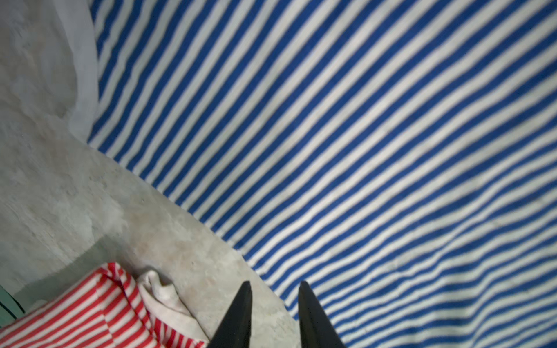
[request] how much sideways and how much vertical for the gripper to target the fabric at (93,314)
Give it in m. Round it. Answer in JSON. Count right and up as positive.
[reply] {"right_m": -0.14, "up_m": -0.07}
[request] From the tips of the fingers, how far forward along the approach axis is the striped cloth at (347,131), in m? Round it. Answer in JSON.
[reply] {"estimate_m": 0.04}
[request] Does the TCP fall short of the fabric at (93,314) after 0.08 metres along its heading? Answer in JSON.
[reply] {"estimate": false}
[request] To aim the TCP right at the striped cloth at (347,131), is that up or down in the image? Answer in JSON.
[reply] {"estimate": "up"}
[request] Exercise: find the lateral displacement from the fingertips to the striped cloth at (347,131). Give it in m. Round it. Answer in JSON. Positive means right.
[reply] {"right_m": 0.04}
